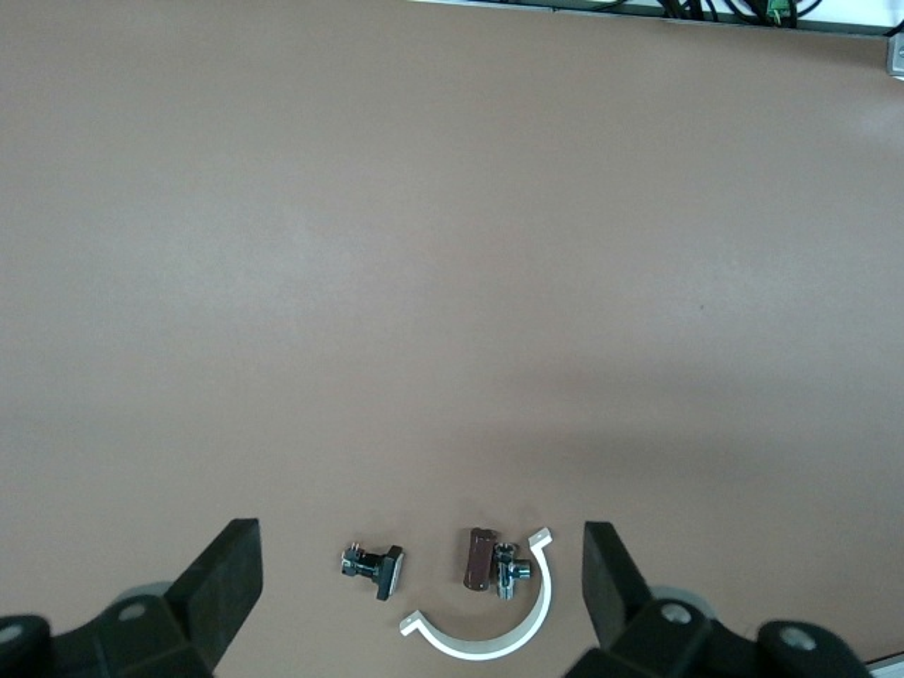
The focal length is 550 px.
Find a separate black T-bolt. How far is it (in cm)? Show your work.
Position in the image: (382, 568)
Opposite edges: (341, 571), (398, 573)
Apparent span = sqrt((398 - 341)^2 + (573 - 571)^2) = 57 px
Actual span: about 6.4 cm
Depth = focal length * actual span / apparent span = 550 * 6.4 / 57 = 61.8 cm
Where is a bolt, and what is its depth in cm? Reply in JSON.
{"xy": [793, 636], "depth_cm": 9.6}
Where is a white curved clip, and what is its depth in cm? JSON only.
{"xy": [472, 650], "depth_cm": 61.4}
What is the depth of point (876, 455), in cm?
63.0
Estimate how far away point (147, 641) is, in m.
0.095
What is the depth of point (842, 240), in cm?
61.4
